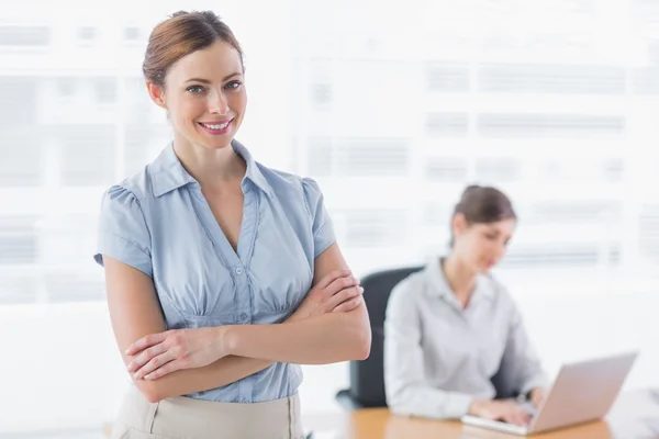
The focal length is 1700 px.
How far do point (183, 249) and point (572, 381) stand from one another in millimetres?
2183

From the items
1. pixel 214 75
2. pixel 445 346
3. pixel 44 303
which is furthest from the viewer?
pixel 44 303

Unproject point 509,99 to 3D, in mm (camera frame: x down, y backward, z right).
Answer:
(-642, -9066, 959)

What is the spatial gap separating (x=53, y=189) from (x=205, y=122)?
15.0ft

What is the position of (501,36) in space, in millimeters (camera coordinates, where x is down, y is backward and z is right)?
(-962, -8935, 905)

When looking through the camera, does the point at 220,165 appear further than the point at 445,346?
No

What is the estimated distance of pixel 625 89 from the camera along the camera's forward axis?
30.8ft

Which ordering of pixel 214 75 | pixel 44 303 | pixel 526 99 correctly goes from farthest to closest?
pixel 526 99
pixel 44 303
pixel 214 75

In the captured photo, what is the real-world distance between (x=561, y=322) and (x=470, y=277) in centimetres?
317

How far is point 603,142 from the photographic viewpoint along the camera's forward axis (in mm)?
9426

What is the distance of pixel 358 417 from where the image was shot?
18.0ft

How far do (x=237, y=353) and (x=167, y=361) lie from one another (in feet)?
0.43

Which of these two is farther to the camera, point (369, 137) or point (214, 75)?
point (369, 137)

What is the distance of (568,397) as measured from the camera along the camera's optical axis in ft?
17.0

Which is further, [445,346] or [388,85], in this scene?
[388,85]

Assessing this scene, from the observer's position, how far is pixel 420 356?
233 inches

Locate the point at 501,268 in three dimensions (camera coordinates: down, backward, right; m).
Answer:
(0.27, -9.21, 0.93)

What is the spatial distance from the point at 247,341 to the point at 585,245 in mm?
6417

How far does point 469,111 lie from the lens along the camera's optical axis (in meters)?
8.90

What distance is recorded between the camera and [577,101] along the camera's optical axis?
9.27 metres

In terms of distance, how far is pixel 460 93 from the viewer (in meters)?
8.87

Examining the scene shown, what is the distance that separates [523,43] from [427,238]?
117 centimetres

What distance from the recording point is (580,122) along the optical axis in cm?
932
